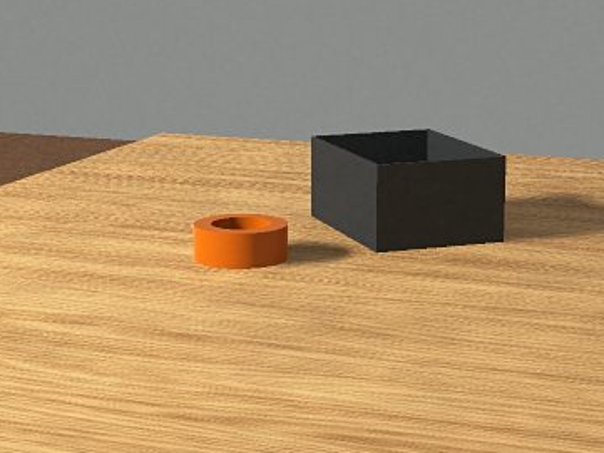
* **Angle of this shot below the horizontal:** 12 deg
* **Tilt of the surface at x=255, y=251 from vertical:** 0 deg
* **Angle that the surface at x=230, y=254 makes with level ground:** 90 deg
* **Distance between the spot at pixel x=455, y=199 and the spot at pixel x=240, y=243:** 0.128m
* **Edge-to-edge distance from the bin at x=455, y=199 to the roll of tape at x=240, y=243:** 0.047m
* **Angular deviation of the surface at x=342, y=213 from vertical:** 0 deg
